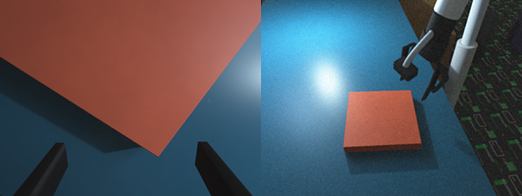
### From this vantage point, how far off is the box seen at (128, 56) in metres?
0.151

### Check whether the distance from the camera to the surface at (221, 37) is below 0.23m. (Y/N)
Y.

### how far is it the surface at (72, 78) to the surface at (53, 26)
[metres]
0.043

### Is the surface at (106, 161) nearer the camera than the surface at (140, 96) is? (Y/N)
N.

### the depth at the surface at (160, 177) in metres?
0.212

